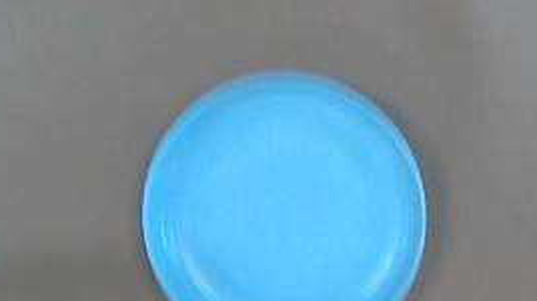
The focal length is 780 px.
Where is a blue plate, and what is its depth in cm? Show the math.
Position in the image: (287, 215)
Endpoints: (141, 216), (427, 216)
Span in the image = 427 - 141 = 286 px
Real span: about 19.9 cm
Depth = focal length * real span / span in the image = 780 * 19.9 / 286 = 54.3 cm
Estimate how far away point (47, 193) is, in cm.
56.5
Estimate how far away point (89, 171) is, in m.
0.562
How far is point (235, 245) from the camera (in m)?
0.561
